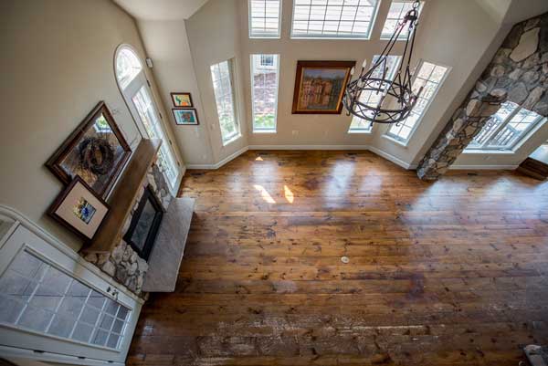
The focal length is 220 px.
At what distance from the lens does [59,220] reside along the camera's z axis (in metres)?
2.01

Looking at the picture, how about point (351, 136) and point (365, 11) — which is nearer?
point (365, 11)

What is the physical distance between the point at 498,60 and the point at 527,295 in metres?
3.75

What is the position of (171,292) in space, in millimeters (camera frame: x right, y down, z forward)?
(-1593, 1700, 3449)

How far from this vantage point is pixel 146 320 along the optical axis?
3191 mm

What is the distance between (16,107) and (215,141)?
10.9 ft

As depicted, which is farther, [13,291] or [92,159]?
[92,159]

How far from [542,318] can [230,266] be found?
188 inches

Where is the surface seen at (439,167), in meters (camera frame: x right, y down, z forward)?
(3.73, -0.35, 5.00)

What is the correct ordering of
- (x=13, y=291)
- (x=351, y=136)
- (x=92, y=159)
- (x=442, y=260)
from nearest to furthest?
(x=13, y=291) < (x=92, y=159) < (x=442, y=260) < (x=351, y=136)

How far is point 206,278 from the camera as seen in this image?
142 inches

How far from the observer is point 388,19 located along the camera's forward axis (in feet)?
13.2

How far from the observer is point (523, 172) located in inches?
215

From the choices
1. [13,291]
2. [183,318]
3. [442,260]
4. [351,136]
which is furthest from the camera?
[351,136]

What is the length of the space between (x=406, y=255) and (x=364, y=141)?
3.15 m

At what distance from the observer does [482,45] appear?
11.5 feet

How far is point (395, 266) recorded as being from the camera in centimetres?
382

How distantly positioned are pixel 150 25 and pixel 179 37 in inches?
16.0

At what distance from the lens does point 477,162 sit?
5488 mm

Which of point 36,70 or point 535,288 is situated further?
point 535,288

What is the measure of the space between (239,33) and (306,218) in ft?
12.2

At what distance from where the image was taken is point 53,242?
1.97 m

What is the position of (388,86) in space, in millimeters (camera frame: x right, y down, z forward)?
(2559, -2161, 4965)
